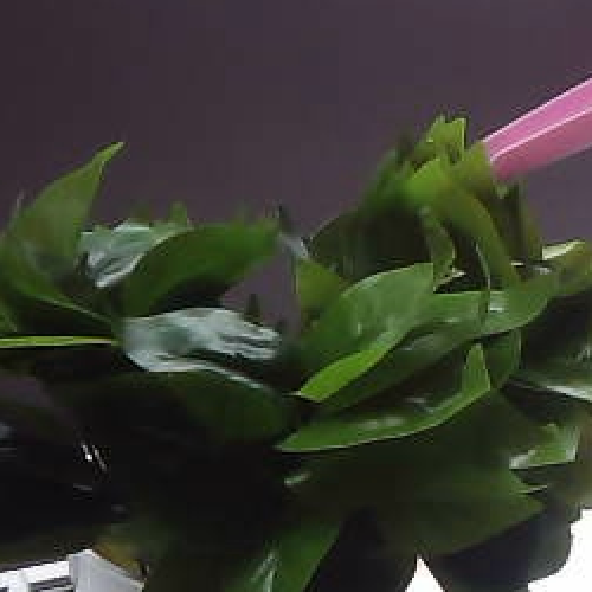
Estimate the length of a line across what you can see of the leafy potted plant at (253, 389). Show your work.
Actual size ≈ 22.6 cm
Endpoints: (76, 579), (479, 148)
Size in the image = √((479 − 76)² + (579 − 148)²) = 590 px
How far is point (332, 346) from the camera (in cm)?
33.4
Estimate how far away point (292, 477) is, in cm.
31.0
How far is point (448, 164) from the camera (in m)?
0.366
